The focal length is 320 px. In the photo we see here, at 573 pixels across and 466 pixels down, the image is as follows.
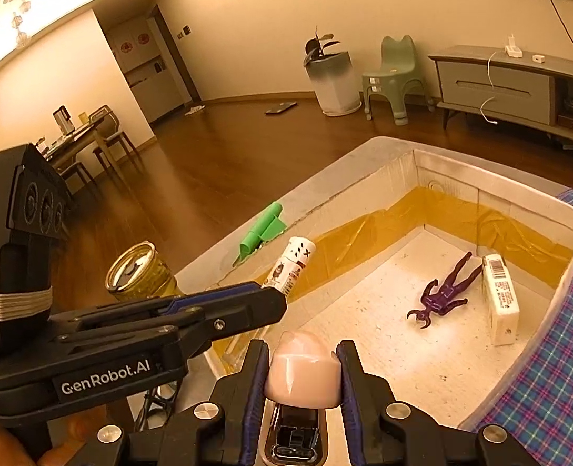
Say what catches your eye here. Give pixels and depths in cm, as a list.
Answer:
- small white carton (501, 298): 23.6 cm
- pink stapler (301, 377): 9.2 cm

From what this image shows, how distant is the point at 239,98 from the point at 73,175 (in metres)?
2.407

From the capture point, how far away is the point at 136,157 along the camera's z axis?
3895 mm

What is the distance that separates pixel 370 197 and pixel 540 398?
0.899 feet

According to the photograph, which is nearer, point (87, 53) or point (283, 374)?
point (283, 374)

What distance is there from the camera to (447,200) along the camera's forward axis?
34.3 cm

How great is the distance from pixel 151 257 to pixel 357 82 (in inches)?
87.98

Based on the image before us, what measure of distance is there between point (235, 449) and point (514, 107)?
162.7 centimetres

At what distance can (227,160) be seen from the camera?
7.673 ft

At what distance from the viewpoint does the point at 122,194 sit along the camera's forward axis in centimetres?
282.9

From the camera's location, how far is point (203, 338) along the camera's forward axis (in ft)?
0.421

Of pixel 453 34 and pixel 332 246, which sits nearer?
pixel 332 246

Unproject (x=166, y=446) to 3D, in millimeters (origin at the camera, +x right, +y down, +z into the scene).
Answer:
(-29, 49, 60)

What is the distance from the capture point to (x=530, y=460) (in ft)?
0.144

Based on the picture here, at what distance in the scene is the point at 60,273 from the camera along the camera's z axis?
6.789ft

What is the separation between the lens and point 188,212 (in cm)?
188.0

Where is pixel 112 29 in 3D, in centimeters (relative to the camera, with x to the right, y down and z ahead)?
(-292.5, -348.5, 406.9)

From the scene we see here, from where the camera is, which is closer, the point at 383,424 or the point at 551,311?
the point at 383,424
